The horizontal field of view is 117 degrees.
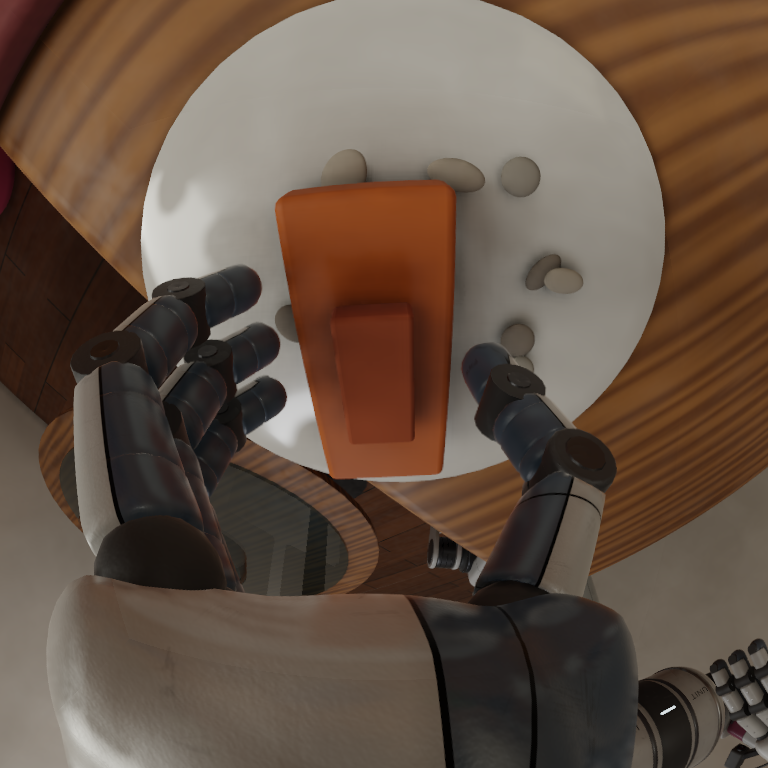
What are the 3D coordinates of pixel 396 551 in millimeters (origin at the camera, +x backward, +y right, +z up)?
(-1883, 67, -896)

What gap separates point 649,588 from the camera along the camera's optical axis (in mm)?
1799

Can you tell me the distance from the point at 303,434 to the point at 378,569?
6.901 feet

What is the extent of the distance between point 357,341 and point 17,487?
1.822 metres

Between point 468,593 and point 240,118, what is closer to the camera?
point 240,118

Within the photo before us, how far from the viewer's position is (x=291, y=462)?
0.603 metres

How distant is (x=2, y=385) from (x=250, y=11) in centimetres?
200.2

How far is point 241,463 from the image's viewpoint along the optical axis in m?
0.603

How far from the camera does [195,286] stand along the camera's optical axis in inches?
3.70

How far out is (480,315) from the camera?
164 millimetres

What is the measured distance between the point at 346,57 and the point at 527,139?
0.074m

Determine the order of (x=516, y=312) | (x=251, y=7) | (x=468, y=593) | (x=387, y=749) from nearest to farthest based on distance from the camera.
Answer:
1. (x=387, y=749)
2. (x=251, y=7)
3. (x=516, y=312)
4. (x=468, y=593)

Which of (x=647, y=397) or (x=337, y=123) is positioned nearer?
(x=337, y=123)

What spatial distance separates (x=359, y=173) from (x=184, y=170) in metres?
0.070

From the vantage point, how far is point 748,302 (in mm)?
166

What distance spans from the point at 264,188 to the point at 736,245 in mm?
257

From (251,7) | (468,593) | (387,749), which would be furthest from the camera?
(468,593)

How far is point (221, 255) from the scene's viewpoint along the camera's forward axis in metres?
0.141

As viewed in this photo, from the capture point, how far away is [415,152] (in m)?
0.120

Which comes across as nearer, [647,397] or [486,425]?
[486,425]

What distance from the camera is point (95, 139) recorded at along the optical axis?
108 millimetres

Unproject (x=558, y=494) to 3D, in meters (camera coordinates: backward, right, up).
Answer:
(-0.078, 0.040, -0.025)

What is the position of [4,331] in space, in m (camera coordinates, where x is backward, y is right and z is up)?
(-0.957, -1.530, 0.212)
